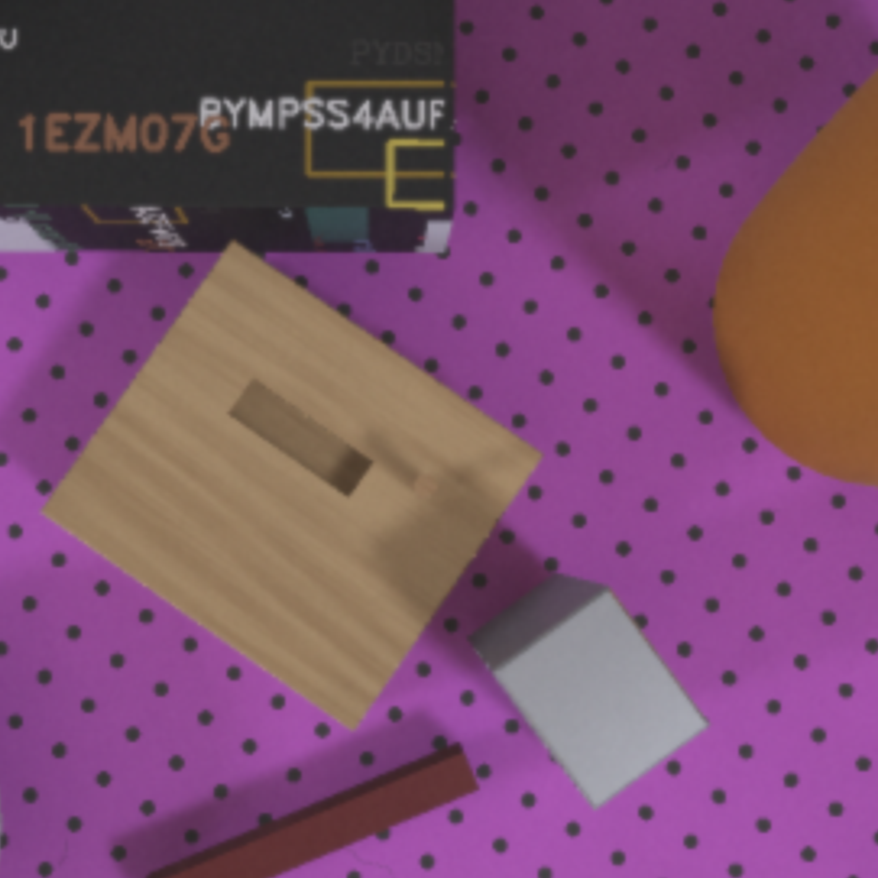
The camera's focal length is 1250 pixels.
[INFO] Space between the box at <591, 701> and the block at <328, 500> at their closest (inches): 0.5 in
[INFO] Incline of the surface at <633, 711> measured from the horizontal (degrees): 0 degrees
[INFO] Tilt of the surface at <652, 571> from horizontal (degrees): 0 degrees
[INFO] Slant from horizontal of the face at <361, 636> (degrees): 0 degrees
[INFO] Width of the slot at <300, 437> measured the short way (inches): 0.4 in
